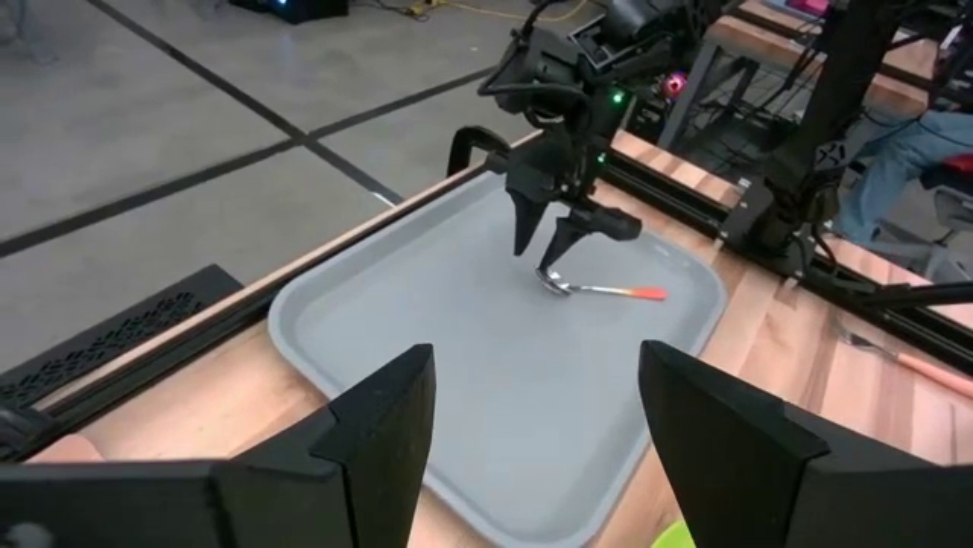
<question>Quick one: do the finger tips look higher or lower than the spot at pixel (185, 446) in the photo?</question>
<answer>higher</answer>
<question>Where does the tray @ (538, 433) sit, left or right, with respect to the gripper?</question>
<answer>right</answer>
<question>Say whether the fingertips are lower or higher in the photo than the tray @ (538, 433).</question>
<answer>higher</answer>
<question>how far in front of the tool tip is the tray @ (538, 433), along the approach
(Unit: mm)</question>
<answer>283</answer>
